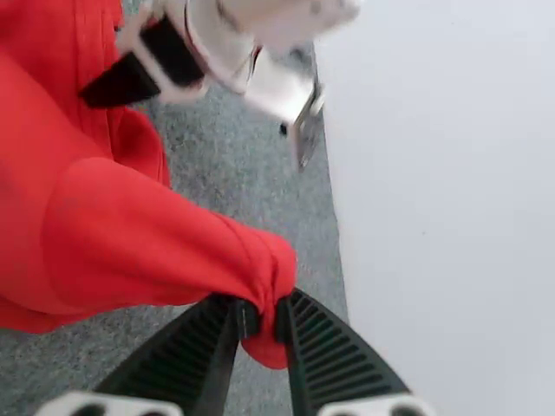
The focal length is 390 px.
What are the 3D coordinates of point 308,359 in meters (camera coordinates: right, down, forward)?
(0.005, 0.035, 0.091)

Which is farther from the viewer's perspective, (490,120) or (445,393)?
(445,393)

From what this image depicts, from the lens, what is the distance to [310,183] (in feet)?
1.808

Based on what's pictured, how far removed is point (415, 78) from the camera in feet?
1.646

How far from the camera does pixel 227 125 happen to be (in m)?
0.412

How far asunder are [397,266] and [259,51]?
43.7 centimetres

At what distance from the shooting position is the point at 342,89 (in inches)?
21.75

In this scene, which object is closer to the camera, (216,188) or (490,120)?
(216,188)

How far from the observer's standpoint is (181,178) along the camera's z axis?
36.3 centimetres

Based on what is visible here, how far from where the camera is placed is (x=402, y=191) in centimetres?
54.0

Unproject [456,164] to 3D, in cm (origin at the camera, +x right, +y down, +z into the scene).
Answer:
(21.7, -5.6, 49.8)

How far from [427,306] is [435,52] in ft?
1.106

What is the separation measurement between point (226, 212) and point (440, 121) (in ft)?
0.969

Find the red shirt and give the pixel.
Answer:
(131,235)

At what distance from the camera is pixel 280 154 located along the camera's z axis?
1.612ft

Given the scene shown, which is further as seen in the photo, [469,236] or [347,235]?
[347,235]

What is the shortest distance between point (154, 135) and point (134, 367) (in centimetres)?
25.3

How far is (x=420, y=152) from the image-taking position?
0.517m
